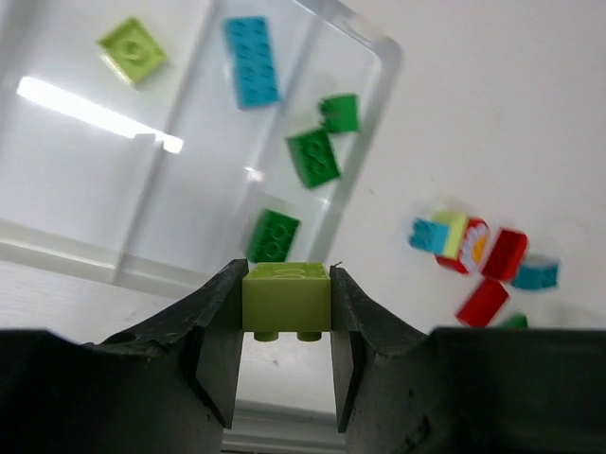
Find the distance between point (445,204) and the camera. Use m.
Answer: 0.415 meters
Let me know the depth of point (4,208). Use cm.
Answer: 25.6 centimeters
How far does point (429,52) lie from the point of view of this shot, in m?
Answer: 0.370 meters
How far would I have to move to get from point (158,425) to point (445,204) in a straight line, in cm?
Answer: 40.2 centimeters
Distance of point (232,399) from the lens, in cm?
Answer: 12.0 centimeters
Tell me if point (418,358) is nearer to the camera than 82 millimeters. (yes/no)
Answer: yes
